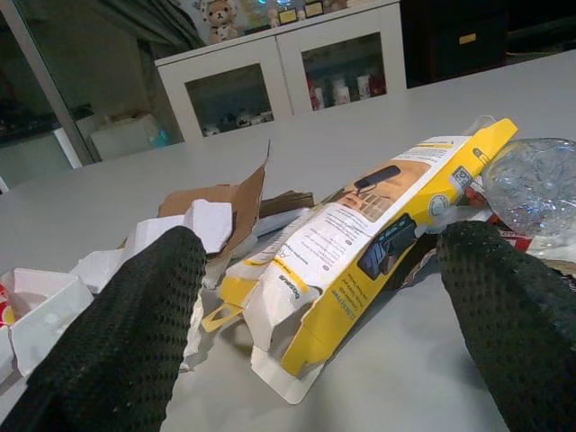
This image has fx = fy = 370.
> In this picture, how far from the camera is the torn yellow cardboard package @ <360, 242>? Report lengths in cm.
Its depth is about 21.3 centimetres.
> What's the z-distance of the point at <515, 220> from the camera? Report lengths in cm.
I'd estimate 22.0 centimetres.
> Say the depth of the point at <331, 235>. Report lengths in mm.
The point at <331, 235> sits about 222 millimetres away.
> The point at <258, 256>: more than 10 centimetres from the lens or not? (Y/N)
Y
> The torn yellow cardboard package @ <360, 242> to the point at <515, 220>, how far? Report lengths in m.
Around 0.096 metres, point to point.
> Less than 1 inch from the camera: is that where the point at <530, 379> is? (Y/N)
N
